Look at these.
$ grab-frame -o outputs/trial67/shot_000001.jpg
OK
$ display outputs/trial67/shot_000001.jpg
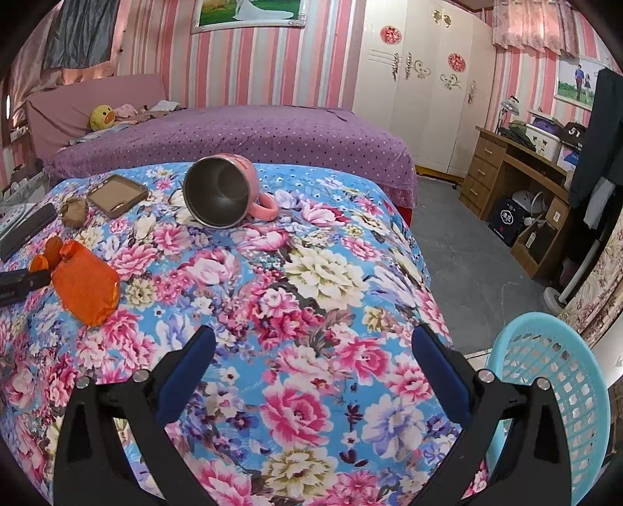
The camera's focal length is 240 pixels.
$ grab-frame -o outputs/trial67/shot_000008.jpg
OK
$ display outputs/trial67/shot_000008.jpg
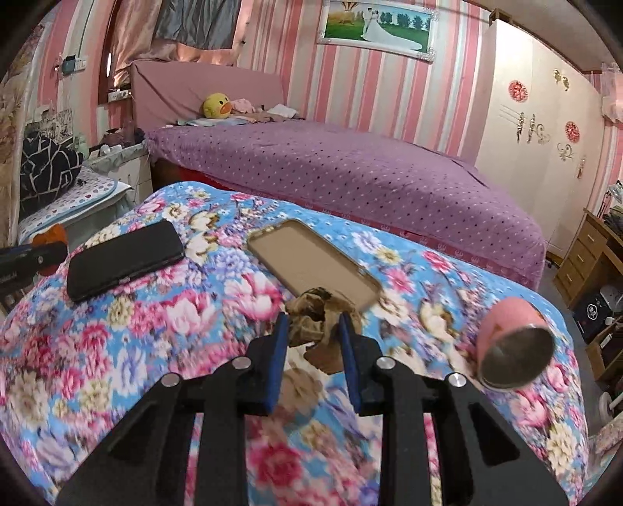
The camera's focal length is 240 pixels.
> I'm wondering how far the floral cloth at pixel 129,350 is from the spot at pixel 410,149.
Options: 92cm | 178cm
178cm
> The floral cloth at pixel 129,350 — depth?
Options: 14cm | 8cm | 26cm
14cm
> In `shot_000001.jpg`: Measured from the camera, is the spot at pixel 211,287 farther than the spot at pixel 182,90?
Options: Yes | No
No
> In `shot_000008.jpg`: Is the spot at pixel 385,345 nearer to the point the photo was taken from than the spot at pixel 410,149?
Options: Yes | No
Yes
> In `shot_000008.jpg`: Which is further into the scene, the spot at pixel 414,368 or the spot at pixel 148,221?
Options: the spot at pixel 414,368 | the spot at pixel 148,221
the spot at pixel 148,221
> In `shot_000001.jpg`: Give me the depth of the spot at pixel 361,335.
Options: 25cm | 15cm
15cm
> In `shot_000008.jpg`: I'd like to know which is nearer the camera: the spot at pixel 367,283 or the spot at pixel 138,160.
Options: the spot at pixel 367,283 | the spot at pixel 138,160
the spot at pixel 367,283
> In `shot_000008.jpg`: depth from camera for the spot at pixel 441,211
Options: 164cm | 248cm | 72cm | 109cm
72cm
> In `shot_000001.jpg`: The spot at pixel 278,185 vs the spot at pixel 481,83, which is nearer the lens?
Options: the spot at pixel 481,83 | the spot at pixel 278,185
the spot at pixel 278,185
